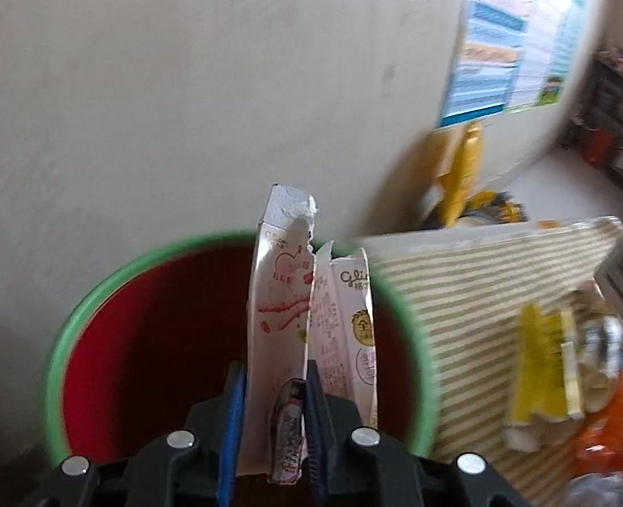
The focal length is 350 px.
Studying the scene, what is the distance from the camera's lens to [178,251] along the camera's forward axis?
257mm

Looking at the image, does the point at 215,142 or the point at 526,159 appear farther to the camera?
the point at 526,159

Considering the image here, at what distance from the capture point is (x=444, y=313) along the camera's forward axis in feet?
0.88

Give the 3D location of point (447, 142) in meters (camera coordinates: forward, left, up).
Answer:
(0.720, -0.309, 0.252)

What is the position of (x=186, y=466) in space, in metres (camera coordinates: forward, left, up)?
(0.065, 0.028, -0.049)

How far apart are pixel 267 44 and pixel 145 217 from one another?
8.98 inches

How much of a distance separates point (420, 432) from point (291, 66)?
1.204 feet

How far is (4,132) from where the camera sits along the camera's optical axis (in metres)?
0.19

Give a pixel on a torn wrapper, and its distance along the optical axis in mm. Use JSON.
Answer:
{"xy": [278, 336], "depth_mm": 114}

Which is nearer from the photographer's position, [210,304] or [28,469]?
[210,304]

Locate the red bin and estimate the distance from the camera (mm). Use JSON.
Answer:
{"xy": [73, 326], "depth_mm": 191}

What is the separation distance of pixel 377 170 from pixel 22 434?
0.78 meters

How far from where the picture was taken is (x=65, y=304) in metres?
0.33

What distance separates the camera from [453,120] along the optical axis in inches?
26.66

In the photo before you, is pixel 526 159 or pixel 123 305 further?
pixel 526 159

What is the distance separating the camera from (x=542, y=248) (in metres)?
0.34

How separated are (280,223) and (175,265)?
0.16m

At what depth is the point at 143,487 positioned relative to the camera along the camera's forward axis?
5.3cm

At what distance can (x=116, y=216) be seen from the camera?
0.32 meters
